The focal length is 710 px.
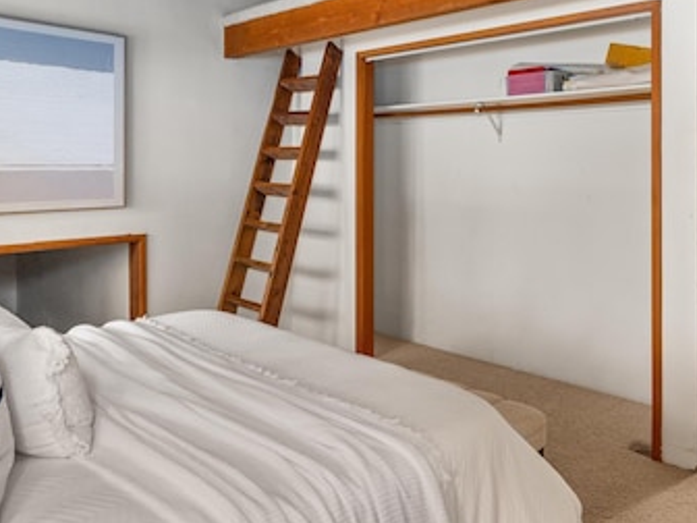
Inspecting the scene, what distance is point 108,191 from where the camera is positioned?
3.71 meters

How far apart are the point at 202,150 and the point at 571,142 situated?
2.07 metres

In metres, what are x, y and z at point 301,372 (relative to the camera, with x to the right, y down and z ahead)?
(-0.13, 0.31, 2.06)

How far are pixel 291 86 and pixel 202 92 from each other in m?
0.52

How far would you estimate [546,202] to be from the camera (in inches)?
154

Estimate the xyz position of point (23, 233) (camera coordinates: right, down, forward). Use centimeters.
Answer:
(-154, -14, 345)

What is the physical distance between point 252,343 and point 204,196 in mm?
1963

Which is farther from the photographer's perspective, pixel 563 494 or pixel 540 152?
pixel 540 152

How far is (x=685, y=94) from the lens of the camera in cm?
262

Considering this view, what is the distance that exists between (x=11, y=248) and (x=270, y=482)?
258cm

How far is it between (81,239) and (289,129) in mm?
1424

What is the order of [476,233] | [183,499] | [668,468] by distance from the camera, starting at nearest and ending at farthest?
1. [183,499]
2. [668,468]
3. [476,233]

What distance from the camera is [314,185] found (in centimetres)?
433

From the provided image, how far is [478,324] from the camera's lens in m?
4.35

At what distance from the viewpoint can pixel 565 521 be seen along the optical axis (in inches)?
67.8

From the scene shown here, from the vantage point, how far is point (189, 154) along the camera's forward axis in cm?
405

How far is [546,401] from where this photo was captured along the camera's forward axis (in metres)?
3.60

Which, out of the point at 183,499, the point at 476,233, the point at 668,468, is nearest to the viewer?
the point at 183,499

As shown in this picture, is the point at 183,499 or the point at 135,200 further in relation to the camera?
the point at 135,200

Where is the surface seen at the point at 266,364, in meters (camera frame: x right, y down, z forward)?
(-0.24, 0.30, 2.15)

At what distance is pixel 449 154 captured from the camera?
4.39m

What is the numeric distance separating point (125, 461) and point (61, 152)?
2459mm

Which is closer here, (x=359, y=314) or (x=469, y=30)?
(x=469, y=30)
